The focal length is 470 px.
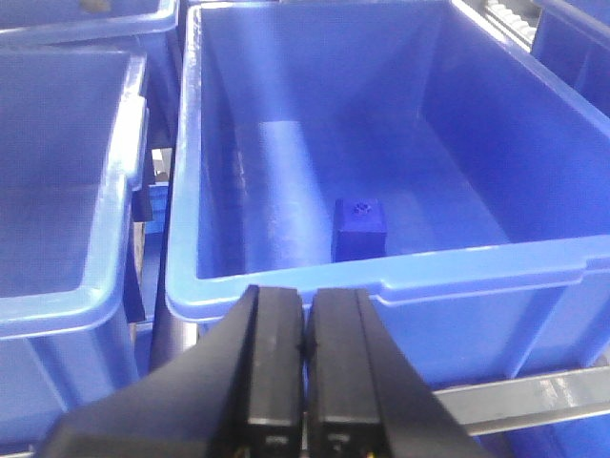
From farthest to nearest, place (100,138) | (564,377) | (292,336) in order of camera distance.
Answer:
(100,138)
(564,377)
(292,336)

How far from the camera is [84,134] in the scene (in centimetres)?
54.5

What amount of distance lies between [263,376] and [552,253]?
0.252m

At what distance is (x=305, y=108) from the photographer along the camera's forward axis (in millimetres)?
703

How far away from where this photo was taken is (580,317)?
1.103 ft

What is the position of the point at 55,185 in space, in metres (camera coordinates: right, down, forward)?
(-0.289, -0.029, 0.578)

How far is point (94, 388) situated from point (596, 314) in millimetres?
344

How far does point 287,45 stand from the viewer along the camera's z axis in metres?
0.643

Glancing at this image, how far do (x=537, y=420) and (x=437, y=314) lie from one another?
0.557ft

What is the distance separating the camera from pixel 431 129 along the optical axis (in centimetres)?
68.8

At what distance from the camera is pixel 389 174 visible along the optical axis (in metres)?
0.613

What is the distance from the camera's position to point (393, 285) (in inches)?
10.25

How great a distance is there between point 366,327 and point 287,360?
1.9 cm

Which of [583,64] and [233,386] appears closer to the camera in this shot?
[233,386]

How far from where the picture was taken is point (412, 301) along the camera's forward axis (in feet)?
0.872

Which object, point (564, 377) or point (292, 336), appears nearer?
point (292, 336)

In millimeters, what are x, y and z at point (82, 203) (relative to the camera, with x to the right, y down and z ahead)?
(-249, -6, 560)

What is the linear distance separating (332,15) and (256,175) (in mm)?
234

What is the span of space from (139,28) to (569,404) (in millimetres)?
533

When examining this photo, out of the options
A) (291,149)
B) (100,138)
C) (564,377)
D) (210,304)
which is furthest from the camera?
(291,149)

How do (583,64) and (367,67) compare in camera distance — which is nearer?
(583,64)

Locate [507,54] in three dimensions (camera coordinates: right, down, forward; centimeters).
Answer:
(22.4, -16.2, 49.9)

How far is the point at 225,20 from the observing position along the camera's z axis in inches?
24.12
